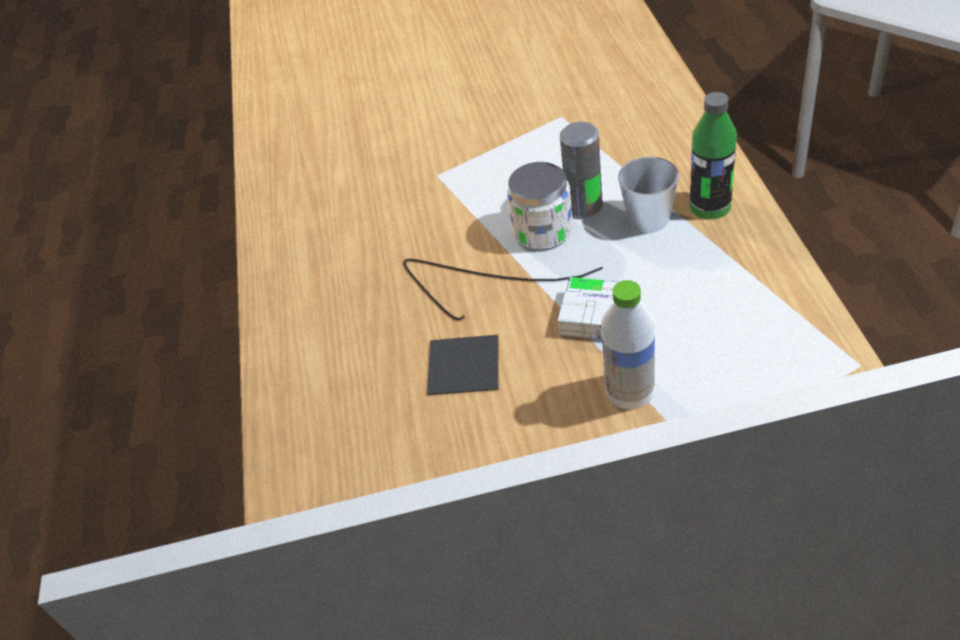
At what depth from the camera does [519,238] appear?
1316mm

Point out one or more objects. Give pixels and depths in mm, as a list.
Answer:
- bottle [713, 160]: 1235 mm
- jar [540, 205]: 1257 mm

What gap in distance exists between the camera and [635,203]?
1.27 meters

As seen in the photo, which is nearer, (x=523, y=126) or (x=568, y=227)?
(x=568, y=227)

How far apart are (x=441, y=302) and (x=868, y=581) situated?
650 mm

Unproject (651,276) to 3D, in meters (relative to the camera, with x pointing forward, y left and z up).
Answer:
(1.253, -0.228, 0.058)

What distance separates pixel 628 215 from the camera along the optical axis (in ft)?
4.28

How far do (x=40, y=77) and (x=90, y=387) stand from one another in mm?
1456

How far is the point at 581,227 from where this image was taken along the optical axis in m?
1.34

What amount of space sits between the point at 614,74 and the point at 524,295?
1.699 ft

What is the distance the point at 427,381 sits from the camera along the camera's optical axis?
3.890 feet

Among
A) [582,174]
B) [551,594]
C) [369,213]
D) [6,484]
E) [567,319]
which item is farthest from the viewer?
[6,484]

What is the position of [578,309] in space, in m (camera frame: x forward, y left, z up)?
(1.194, -0.125, 0.013)

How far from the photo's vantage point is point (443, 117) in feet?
5.12

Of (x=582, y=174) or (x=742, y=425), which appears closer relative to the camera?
(x=742, y=425)

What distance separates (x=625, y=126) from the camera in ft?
4.85

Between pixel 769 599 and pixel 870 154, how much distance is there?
5.688 ft

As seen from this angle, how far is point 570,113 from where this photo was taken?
4.988 ft
